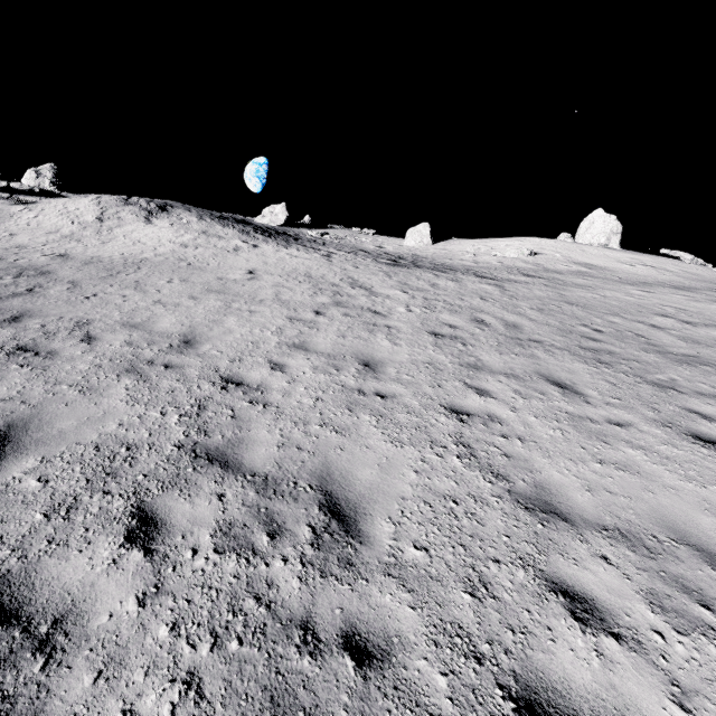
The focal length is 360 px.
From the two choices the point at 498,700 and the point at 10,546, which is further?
the point at 10,546

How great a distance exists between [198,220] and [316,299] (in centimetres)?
1953

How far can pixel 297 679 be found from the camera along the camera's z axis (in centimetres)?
252

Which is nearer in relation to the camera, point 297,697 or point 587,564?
point 297,697

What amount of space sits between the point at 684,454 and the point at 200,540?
691 cm

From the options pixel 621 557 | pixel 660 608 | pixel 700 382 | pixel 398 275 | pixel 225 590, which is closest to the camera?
pixel 225 590

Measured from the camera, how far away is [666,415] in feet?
21.9

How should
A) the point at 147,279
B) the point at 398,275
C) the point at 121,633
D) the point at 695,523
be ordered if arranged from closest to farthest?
the point at 121,633 < the point at 695,523 < the point at 147,279 < the point at 398,275

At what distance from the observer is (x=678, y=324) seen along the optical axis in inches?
498

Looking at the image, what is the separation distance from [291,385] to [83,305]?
23.5 feet

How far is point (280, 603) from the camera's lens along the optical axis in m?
2.99

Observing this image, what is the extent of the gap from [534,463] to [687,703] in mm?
2682

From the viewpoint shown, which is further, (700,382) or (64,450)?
(700,382)

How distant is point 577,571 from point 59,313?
11.5 metres

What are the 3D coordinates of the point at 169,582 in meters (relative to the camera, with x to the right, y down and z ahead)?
(-1.60, 1.91, 3.04)

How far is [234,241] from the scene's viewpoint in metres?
23.2

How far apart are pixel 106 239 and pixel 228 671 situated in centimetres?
2357

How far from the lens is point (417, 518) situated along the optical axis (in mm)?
3988

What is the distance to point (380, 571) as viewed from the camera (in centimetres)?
337

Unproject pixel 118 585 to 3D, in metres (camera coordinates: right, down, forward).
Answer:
(-1.99, 1.89, 2.97)

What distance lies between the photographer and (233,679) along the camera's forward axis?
8.13ft

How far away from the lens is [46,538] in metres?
3.29

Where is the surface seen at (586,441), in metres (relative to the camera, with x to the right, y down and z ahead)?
(3.65, 1.33, 5.71)
